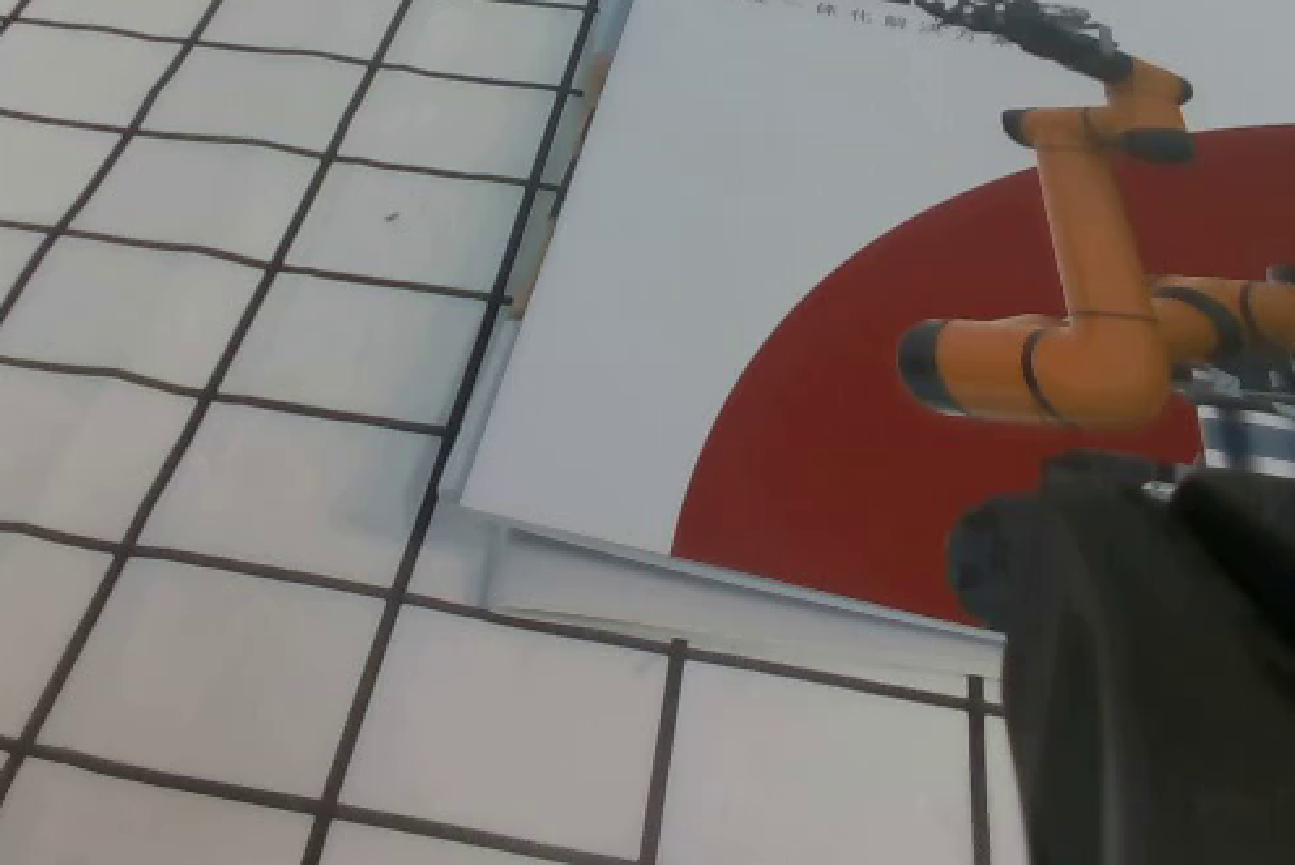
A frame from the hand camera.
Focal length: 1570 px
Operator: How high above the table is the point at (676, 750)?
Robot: Its height is 0.000 meters.
